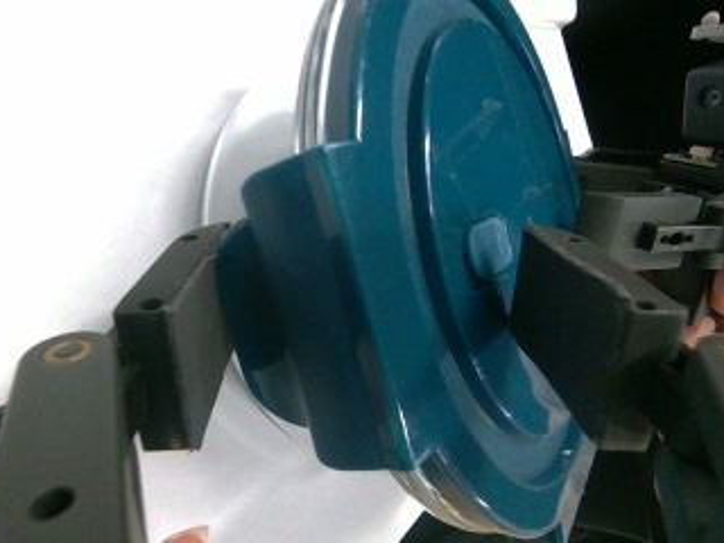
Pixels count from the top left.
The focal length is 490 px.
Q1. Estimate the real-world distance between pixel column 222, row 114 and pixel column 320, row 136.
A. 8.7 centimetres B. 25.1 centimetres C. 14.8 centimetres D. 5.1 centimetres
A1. A. 8.7 centimetres

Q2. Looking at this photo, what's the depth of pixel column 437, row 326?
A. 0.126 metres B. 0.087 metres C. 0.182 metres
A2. B. 0.087 metres

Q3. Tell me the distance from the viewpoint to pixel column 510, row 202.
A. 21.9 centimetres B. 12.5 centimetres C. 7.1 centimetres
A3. B. 12.5 centimetres

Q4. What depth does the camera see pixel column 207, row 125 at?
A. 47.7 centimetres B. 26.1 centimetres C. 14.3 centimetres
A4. C. 14.3 centimetres

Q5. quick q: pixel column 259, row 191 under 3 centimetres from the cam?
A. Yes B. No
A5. B. No

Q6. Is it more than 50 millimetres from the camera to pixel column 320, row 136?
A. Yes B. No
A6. A. Yes

